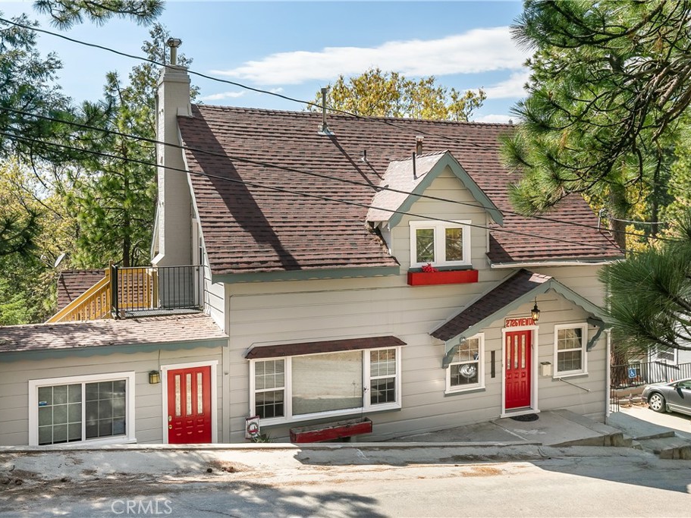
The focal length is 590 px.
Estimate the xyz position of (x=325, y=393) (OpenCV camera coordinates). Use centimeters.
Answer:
(-45, 307, 1356)

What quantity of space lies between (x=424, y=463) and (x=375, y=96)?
2690 centimetres

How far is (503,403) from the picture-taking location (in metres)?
15.3

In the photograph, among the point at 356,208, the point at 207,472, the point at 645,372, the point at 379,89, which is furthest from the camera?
the point at 379,89

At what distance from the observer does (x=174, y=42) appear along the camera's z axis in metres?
15.8

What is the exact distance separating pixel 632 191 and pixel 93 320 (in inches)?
457

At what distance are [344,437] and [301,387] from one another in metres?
1.47

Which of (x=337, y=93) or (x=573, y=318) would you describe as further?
(x=337, y=93)

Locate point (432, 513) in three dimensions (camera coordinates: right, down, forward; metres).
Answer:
(1.30, 3.80, 8.88)

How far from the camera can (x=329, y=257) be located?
13.4m

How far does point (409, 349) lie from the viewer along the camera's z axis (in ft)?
46.9

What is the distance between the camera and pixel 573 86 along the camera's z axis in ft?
24.8

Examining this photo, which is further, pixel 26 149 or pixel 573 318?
pixel 573 318

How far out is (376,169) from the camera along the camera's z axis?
16.3m

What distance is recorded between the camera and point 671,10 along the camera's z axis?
6.96m

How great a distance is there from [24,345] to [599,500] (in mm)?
10694

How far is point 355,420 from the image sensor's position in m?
13.6

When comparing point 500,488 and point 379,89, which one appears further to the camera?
point 379,89

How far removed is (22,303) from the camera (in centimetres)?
2910

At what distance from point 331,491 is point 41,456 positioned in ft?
17.1

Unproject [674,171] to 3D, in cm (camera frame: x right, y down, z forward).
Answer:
(1218, -326, 2222)

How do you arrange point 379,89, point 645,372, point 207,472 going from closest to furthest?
point 207,472 → point 645,372 → point 379,89

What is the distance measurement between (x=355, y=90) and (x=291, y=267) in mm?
24880
